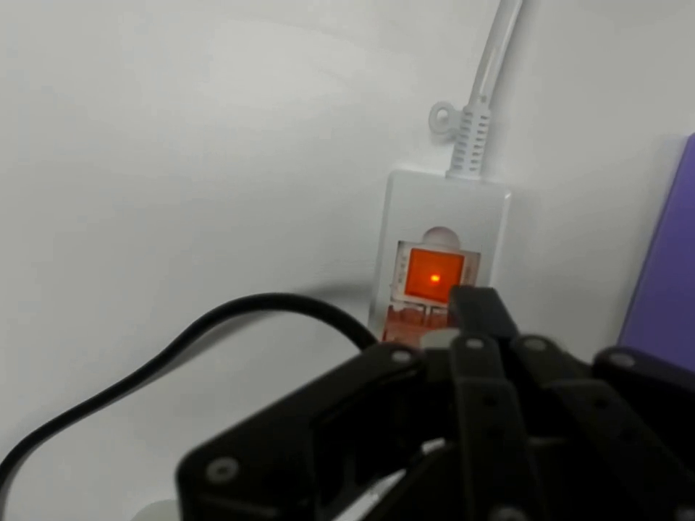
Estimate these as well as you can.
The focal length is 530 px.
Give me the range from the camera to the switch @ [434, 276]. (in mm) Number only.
211
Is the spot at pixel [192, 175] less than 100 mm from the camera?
nope
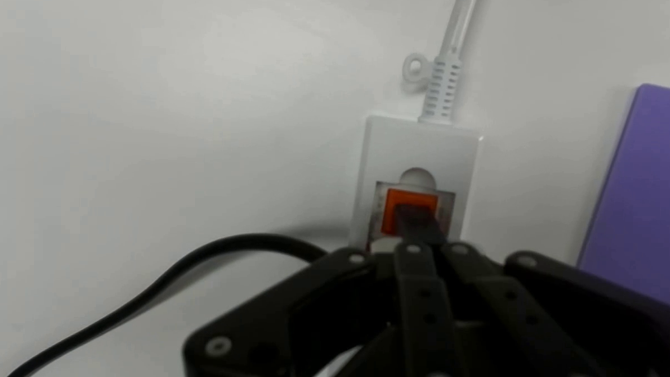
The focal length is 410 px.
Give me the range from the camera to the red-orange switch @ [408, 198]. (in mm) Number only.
170
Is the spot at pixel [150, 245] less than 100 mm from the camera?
nope
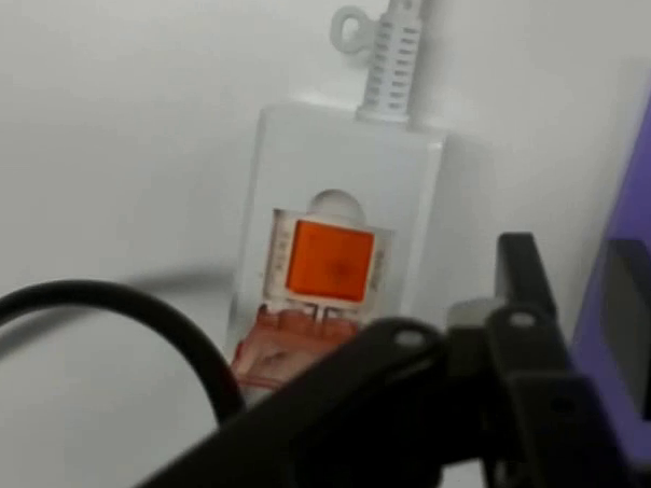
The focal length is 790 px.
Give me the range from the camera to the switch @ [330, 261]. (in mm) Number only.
217
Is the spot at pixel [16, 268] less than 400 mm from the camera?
yep
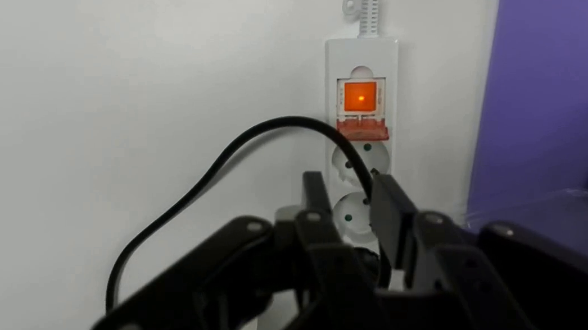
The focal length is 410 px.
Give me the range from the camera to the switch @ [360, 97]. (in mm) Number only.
284
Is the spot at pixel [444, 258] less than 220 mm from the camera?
yep
